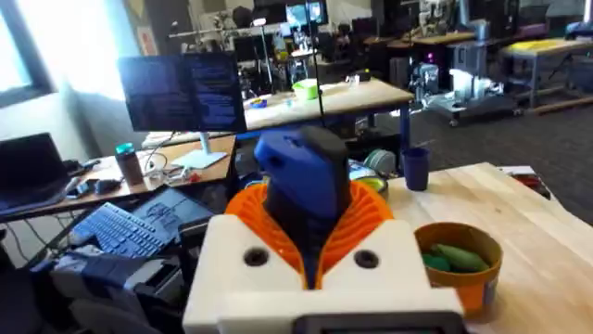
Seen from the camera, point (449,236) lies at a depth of 60.8 centimeters.
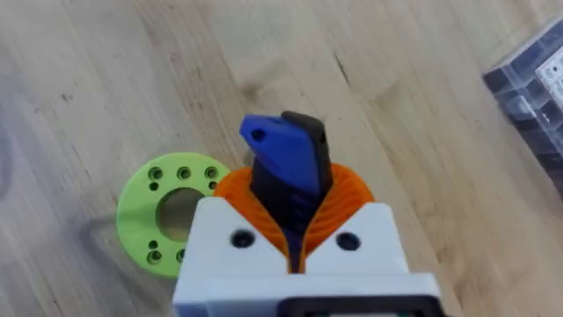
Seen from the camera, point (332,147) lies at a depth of 27.8 centimeters.
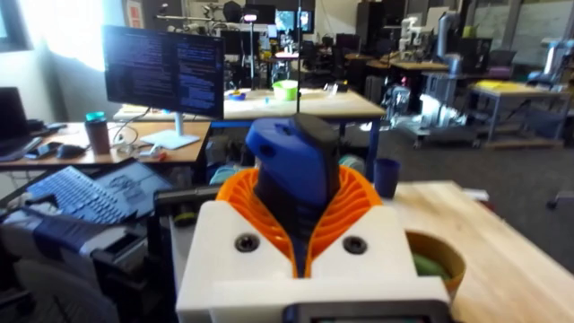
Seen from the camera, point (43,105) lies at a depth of 292.9 centimeters.
